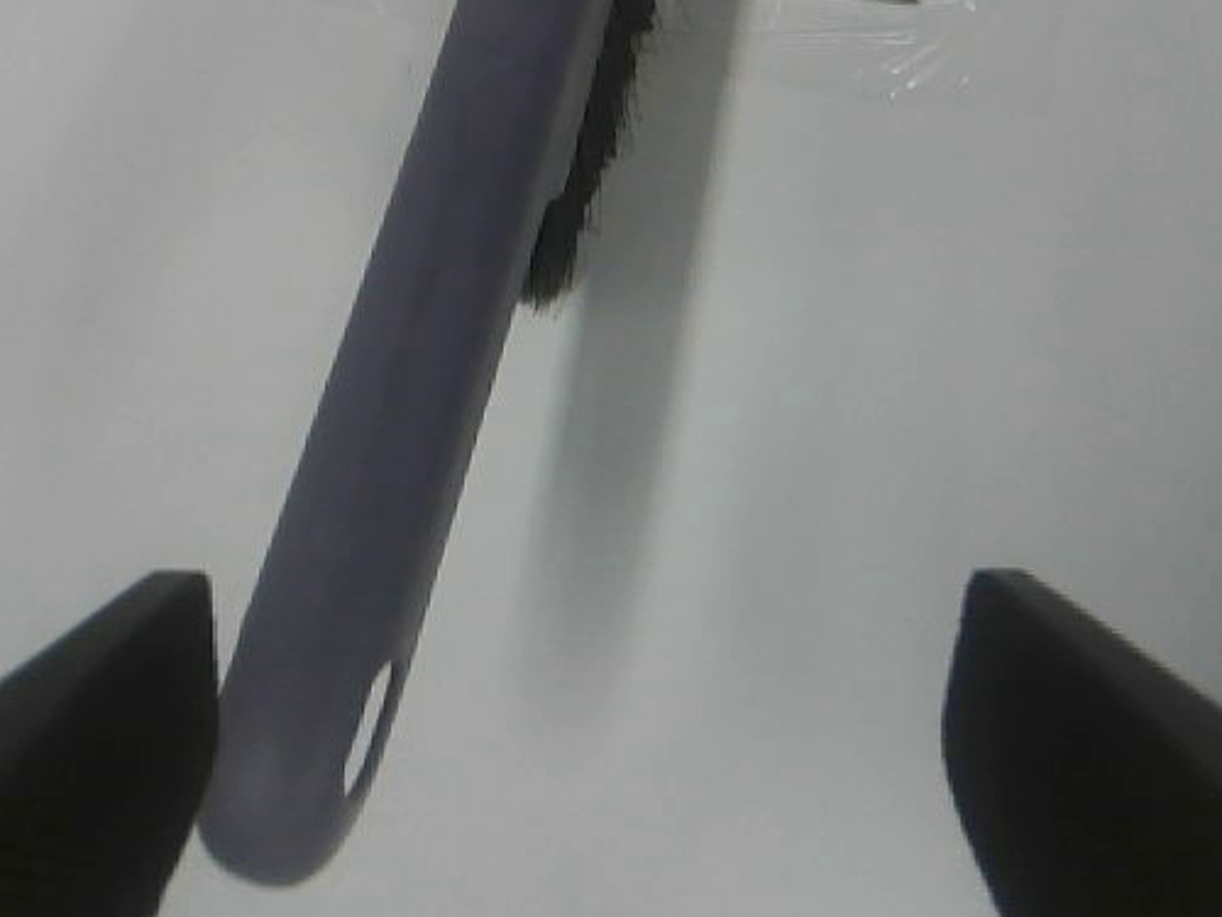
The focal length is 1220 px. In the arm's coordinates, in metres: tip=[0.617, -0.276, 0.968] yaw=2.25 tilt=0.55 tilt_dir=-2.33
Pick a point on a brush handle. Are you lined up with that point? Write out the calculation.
Brush handle: at (353, 558)
Where the gripper would land: (629, 603)
Error right in the image: about -0.044 m
Error up in the image: about 0.011 m
Image right, in the arm's axes = (cos(yaw), sin(yaw)) = (cos(2.25), sin(2.25)) = (-0.628, 0.778)
Image up, in the arm's axes = (-sin(yaw), cos(yaw)) = (-0.778, -0.628)
Move = error right * image right + error up * image up = -0.044 * (-0.628, 0.778) + 0.011 * (-0.778, -0.628) = (0.019, -0.041) m
New position = tip + move = (0.617, -0.276) + (0.019, -0.041) = (0.636, -0.317) m
Length of the move = sqrt(0.019^2 + (-0.041)^2) = 0.045 m
Lined up (within 0.02 m)? 0.045 >= 0.02, so no
